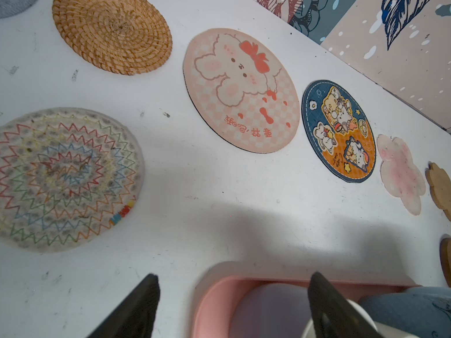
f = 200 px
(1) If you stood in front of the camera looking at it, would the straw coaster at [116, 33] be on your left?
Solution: no
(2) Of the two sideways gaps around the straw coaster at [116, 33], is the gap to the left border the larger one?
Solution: no
